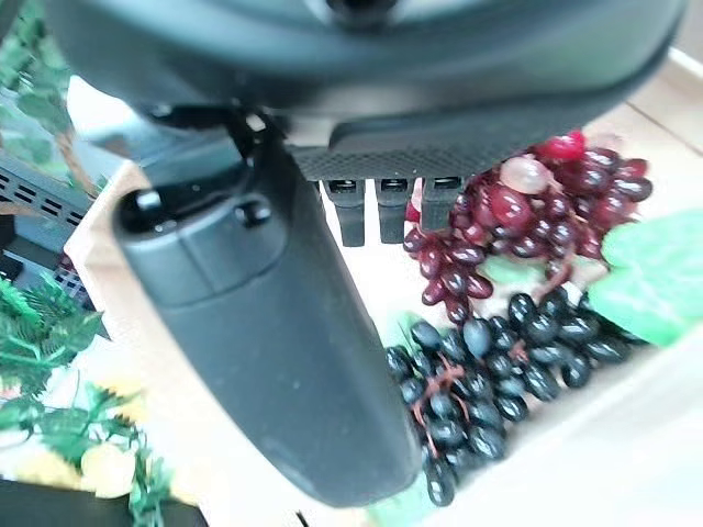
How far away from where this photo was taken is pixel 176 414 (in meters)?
0.25

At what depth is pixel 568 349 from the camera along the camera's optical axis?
8.07 inches

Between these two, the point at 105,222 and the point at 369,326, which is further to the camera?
the point at 105,222

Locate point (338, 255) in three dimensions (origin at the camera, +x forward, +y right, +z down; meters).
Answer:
(0.068, -0.002, -0.004)

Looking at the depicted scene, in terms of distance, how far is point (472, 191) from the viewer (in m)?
0.22

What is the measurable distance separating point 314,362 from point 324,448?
0.87 inches

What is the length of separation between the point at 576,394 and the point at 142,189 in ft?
0.80

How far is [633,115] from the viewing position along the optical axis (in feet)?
0.73

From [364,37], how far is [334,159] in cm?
3.3

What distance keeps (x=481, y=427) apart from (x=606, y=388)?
7.5 cm

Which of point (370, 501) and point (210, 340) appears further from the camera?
point (370, 501)

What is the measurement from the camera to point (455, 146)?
62 millimetres

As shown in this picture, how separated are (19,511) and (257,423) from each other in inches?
8.59

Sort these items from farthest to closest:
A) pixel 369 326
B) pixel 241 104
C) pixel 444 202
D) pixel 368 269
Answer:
1. pixel 368 269
2. pixel 444 202
3. pixel 369 326
4. pixel 241 104

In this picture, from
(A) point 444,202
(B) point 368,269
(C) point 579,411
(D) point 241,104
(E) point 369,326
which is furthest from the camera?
(B) point 368,269

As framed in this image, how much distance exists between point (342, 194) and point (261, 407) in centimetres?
9.3

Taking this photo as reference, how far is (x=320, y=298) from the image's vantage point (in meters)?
0.06

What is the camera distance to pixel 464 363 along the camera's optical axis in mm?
221

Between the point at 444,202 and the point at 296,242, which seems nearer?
the point at 296,242

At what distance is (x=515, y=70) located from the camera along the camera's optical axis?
45 millimetres

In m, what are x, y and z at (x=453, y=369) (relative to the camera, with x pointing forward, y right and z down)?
(0.223, 0.069, 0.066)

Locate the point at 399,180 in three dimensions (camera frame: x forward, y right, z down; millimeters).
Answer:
(133, 19, -37)

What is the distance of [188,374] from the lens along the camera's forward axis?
10.72 inches
